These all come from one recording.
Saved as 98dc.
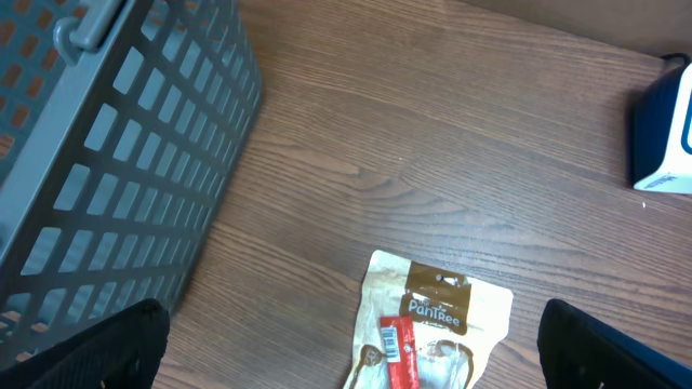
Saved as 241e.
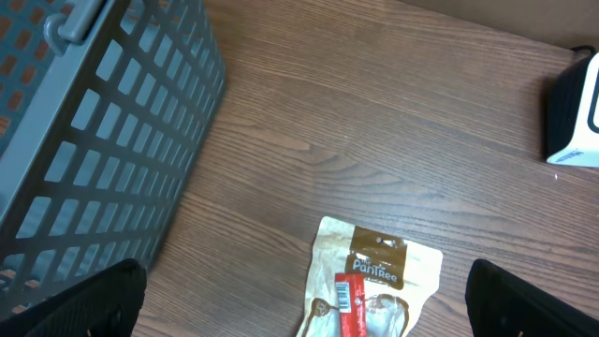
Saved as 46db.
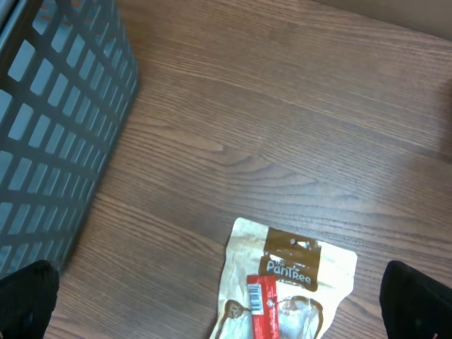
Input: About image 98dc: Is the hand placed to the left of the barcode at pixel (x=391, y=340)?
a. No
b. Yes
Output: b.
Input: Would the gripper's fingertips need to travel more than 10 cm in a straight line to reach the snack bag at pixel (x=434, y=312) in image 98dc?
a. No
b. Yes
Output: b.
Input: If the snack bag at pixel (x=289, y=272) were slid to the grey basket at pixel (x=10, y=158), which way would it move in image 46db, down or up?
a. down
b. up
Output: b.
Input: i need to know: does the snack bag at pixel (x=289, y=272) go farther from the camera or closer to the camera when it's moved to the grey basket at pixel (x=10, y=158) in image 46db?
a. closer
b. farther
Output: a.
